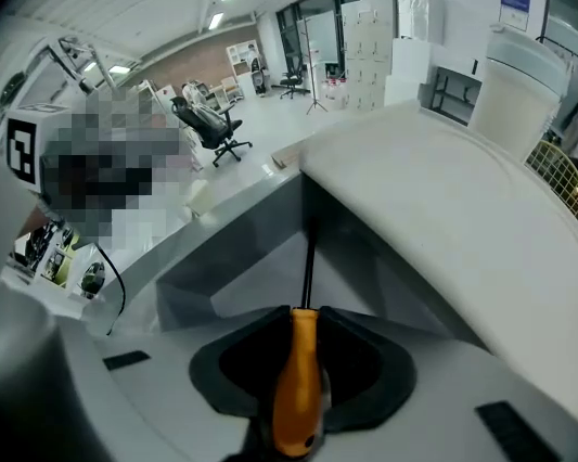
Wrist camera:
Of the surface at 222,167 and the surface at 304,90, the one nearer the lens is the surface at 222,167.
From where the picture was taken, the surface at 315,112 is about 2.56 m away.
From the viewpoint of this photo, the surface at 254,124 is 2.82 m away.
